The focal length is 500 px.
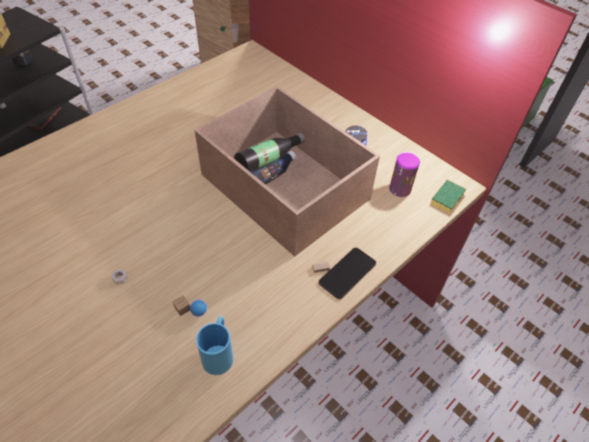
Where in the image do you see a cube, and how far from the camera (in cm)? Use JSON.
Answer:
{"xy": [181, 306], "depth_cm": 116.7}

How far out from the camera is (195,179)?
146.7 cm

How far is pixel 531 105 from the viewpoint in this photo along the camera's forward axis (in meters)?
1.25

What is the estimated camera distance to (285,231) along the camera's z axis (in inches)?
49.65

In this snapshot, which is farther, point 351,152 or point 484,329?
point 484,329

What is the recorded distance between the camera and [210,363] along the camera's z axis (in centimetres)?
104.7

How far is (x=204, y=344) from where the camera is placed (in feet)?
3.60

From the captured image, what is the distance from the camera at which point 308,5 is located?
5.322 feet

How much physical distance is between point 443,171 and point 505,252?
0.88 meters

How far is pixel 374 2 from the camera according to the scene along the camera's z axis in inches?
56.01

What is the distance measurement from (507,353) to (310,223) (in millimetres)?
1120

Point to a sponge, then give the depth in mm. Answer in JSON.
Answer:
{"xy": [448, 196], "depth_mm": 1420}

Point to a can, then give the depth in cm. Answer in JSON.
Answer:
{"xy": [404, 174], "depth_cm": 137.1}

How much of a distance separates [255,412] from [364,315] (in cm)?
56.2

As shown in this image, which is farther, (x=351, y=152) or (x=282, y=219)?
(x=351, y=152)

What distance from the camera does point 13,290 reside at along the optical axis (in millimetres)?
1212

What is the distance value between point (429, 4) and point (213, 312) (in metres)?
0.95

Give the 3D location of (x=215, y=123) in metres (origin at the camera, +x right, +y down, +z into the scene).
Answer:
(-0.216, -0.267, 1.381)

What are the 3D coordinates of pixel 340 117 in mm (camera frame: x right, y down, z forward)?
(154, -344, 1667)

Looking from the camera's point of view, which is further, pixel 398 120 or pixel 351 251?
pixel 398 120
